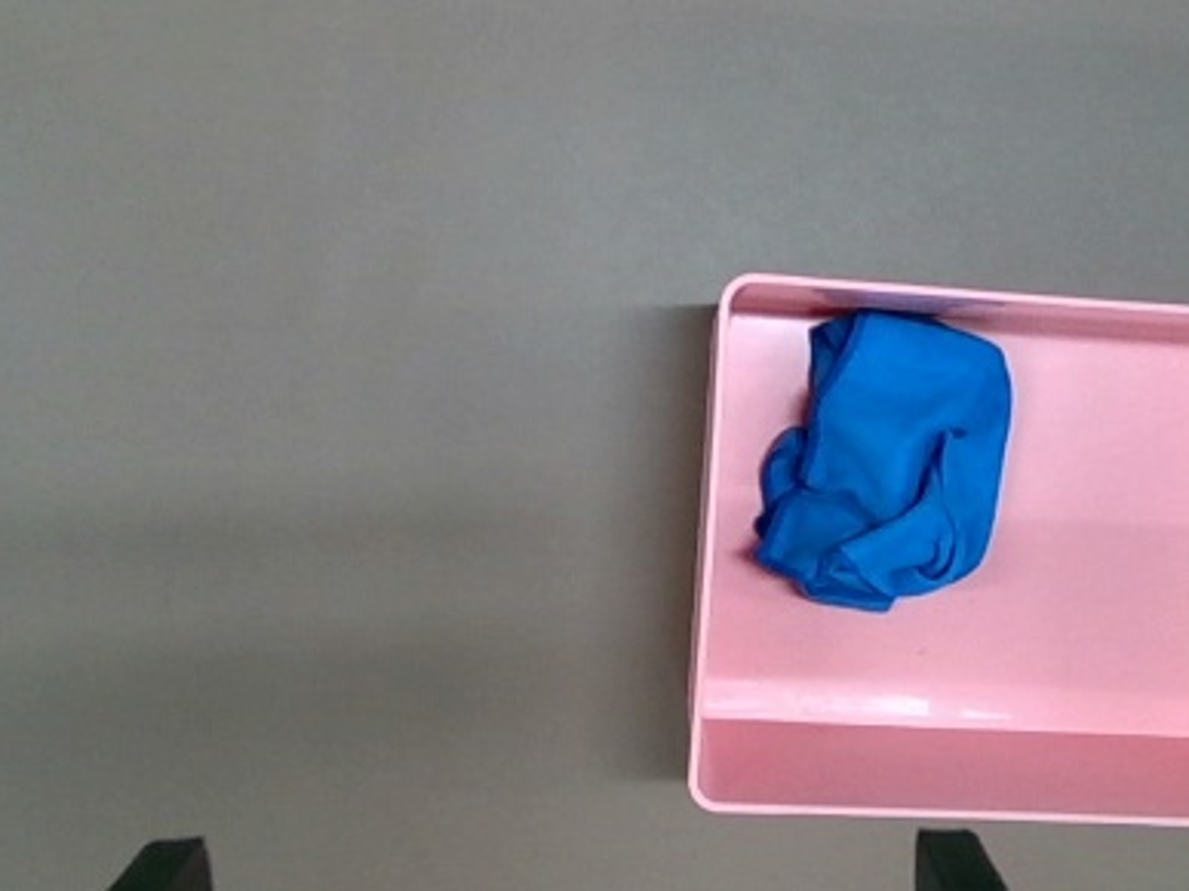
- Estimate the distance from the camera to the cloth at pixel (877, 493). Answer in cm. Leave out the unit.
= 58.7
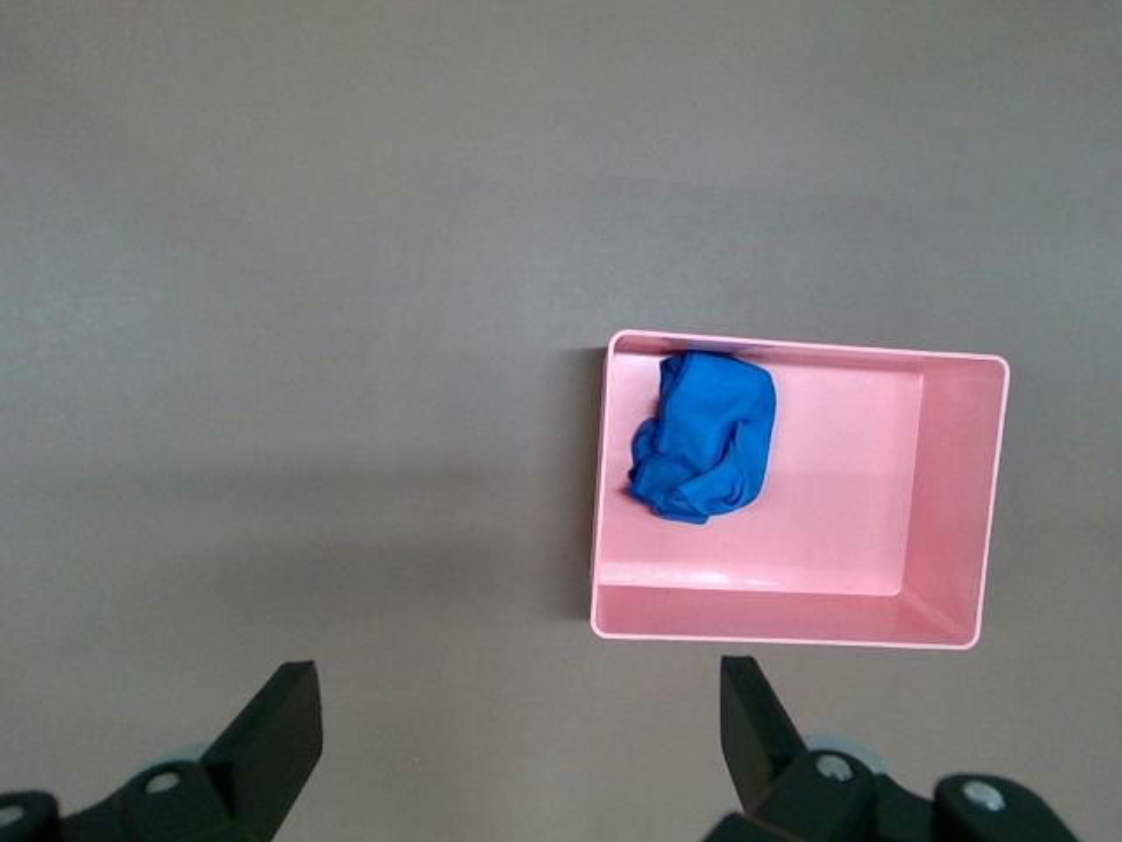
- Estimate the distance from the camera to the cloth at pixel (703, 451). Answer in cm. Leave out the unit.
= 58.3
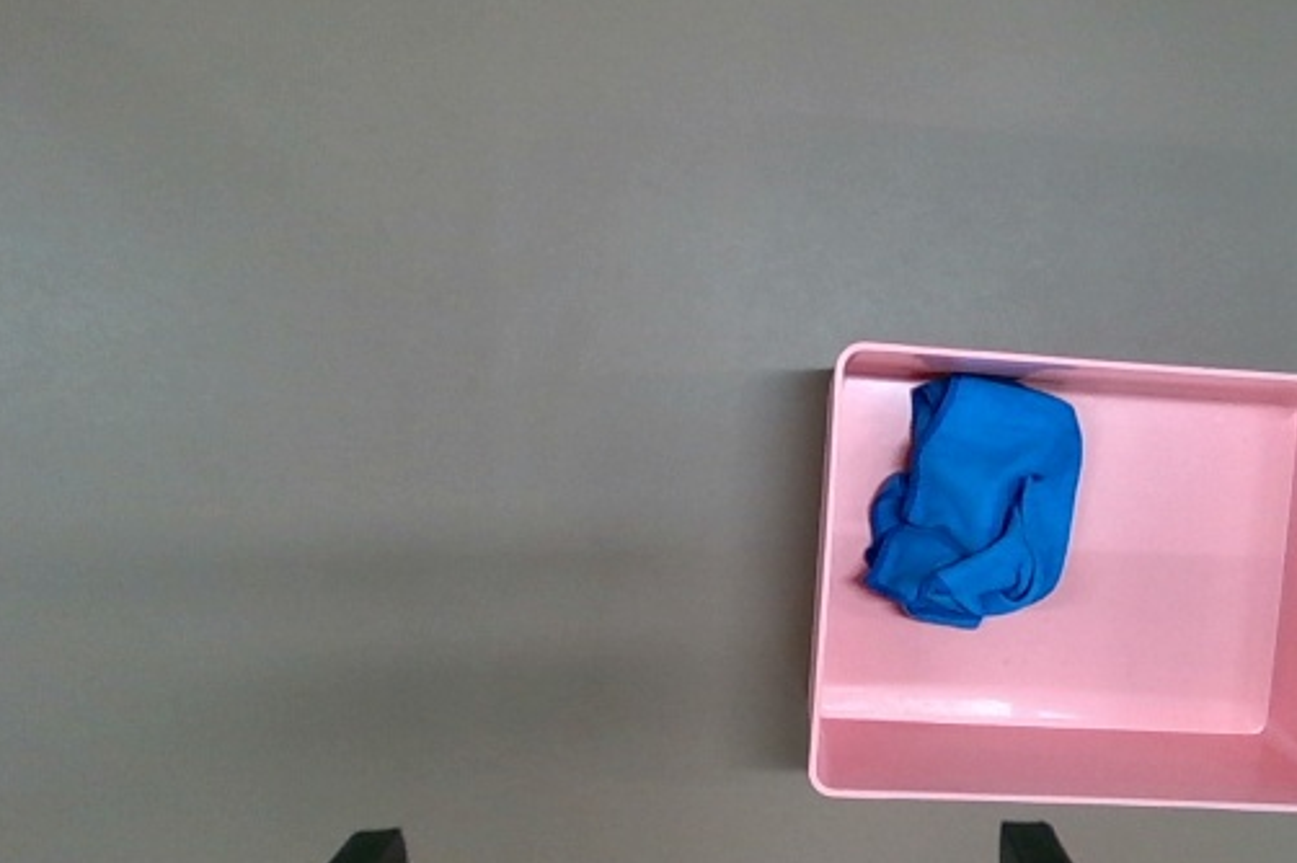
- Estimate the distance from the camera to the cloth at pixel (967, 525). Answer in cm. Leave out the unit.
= 58.5
